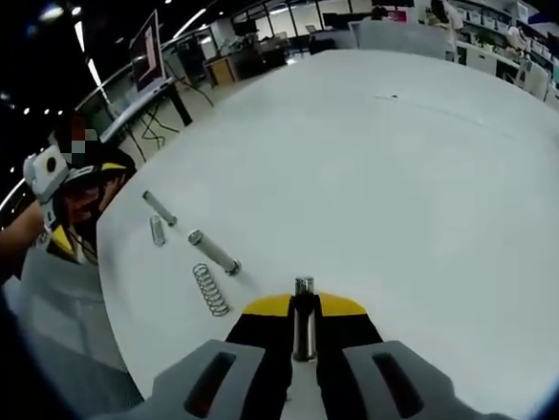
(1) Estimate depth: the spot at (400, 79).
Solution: It's roughly 13.9 in from the lens.
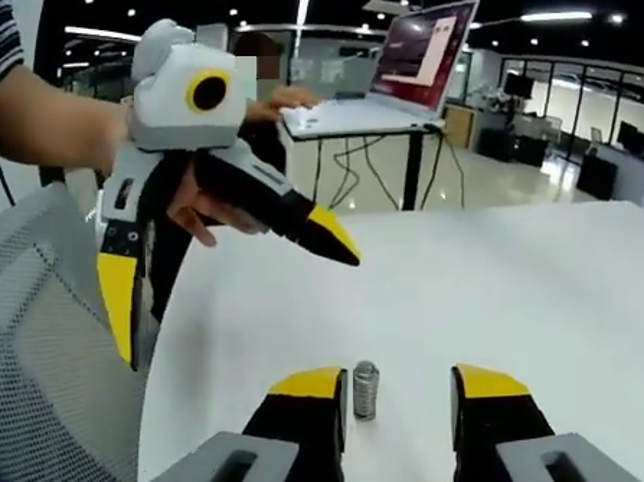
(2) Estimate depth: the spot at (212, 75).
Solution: It's roughly 6.1 in from the lens.
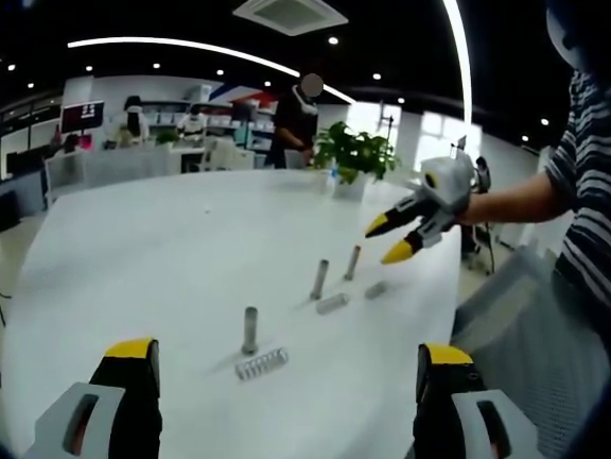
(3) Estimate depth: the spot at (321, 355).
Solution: It's roughly 8.3 in from the lens.
